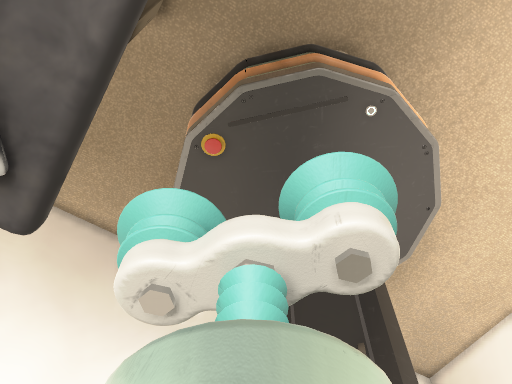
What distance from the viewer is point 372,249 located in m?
0.107

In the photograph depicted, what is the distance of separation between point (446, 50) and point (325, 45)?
10.89 inches

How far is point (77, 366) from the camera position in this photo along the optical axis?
3.210ft

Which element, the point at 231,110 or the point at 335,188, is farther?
the point at 231,110

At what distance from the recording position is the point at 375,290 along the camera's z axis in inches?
31.84

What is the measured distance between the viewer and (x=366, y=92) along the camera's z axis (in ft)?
2.808

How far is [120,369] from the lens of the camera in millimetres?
69

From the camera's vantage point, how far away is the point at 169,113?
115.1 centimetres

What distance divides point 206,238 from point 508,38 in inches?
45.63

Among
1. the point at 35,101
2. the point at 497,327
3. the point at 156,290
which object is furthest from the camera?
the point at 497,327

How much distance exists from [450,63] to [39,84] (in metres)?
0.976

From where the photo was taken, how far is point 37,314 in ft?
3.342

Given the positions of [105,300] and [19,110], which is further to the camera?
[105,300]

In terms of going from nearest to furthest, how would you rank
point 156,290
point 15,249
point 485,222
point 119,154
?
point 156,290 < point 15,249 < point 119,154 < point 485,222

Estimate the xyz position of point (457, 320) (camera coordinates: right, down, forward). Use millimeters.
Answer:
(650, 414, 1508)

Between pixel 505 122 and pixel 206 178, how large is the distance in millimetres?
759

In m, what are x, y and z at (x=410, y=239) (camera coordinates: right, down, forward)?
(0.339, 0.104, 1.027)

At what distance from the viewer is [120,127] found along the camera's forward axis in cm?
117.1

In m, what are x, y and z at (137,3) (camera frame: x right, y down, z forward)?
(-0.084, -0.134, 0.332)

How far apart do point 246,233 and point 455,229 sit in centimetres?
134.5

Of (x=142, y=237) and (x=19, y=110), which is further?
(x=19, y=110)

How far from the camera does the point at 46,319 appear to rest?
102.1 cm

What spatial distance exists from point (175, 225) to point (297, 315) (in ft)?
2.338
